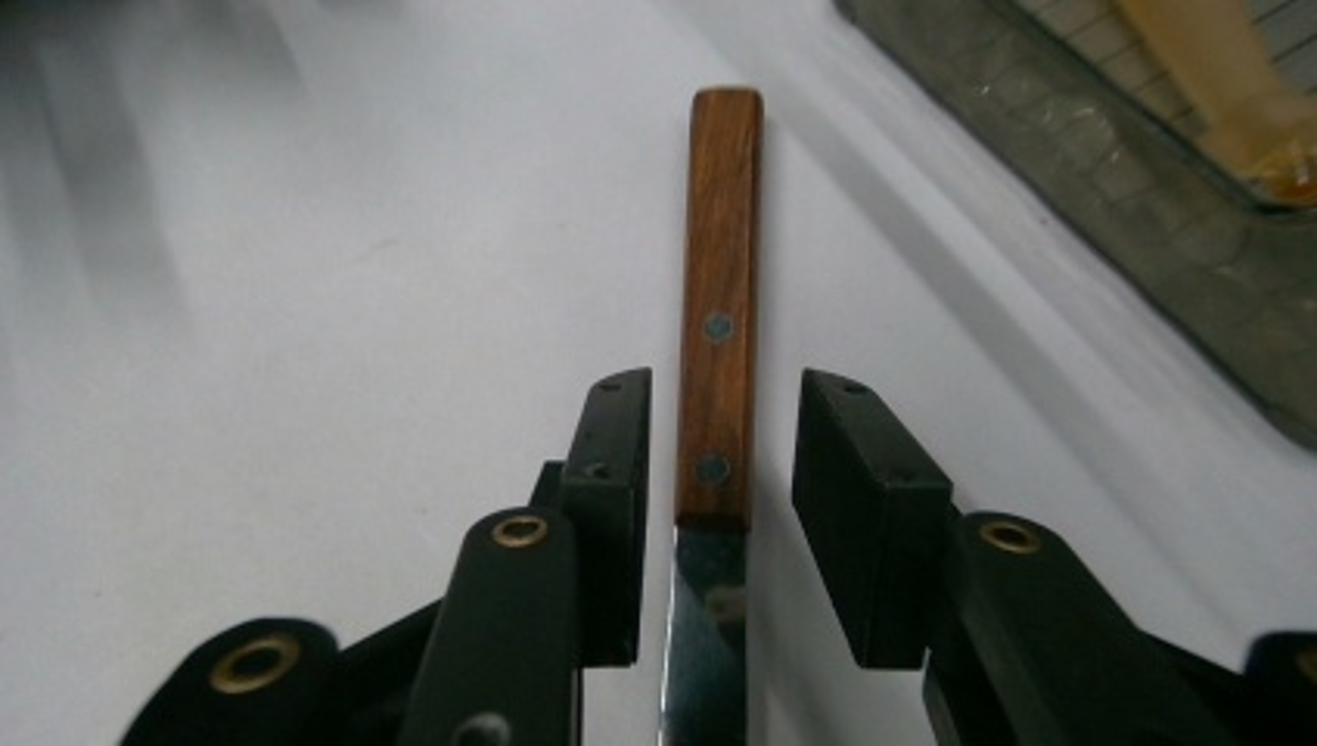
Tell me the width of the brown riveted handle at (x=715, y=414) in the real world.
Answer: Approx. 13 millimetres.
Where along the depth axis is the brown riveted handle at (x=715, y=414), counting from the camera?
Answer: Approx. 123 millimetres.
